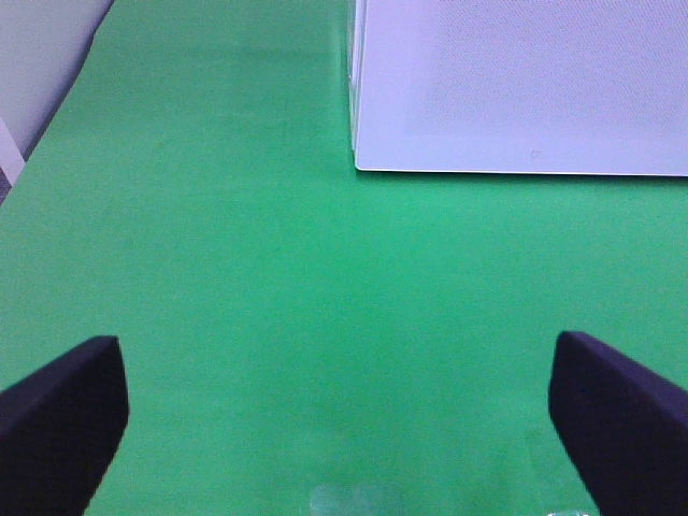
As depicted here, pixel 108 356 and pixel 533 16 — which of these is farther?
pixel 533 16

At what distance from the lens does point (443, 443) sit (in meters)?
0.35

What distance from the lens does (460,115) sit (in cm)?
45.8

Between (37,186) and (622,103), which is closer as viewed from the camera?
(622,103)

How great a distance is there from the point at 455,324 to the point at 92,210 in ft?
1.09

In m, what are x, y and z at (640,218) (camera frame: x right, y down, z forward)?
(0.264, -0.014, 0.474)

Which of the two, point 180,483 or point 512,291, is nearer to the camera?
point 180,483

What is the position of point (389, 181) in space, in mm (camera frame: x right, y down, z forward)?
(46, -51, 507)

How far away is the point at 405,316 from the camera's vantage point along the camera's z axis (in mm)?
409

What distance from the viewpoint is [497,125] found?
46.6cm

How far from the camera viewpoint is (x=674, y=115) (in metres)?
0.46

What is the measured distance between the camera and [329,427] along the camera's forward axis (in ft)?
1.16

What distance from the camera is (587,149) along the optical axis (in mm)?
487

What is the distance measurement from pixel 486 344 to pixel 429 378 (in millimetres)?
53

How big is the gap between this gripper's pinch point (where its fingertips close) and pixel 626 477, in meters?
0.06

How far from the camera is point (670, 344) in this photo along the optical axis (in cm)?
39.3

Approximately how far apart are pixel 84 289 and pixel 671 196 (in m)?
0.52

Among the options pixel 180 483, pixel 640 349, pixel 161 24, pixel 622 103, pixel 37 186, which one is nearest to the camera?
pixel 180 483

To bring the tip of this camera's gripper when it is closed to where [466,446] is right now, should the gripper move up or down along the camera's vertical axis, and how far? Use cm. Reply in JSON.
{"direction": "down", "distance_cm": 10.5}

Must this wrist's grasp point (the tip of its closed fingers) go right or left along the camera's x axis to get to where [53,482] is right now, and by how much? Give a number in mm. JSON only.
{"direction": "left", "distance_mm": 49}

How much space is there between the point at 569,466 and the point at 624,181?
0.29m

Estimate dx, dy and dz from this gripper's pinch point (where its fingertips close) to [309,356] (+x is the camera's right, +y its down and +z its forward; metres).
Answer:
(-0.024, 0.057, 0.267)

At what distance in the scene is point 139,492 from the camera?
0.33 metres

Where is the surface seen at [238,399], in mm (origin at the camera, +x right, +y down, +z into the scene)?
(-72, 114, 367)

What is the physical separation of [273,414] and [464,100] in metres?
0.29

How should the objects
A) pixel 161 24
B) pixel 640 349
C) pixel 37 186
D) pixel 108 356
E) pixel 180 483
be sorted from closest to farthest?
pixel 108 356 < pixel 180 483 < pixel 640 349 < pixel 37 186 < pixel 161 24

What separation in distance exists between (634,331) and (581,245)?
8.4cm
